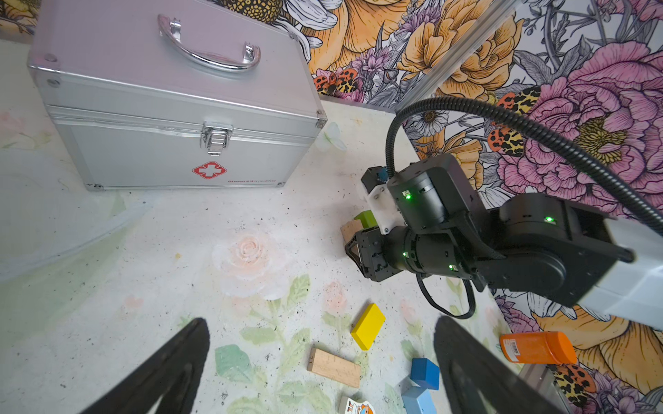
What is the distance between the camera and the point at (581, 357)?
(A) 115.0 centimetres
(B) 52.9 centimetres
B
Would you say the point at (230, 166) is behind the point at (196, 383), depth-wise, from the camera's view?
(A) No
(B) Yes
B
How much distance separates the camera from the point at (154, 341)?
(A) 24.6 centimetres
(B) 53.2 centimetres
A
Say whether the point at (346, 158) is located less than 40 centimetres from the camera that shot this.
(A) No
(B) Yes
A
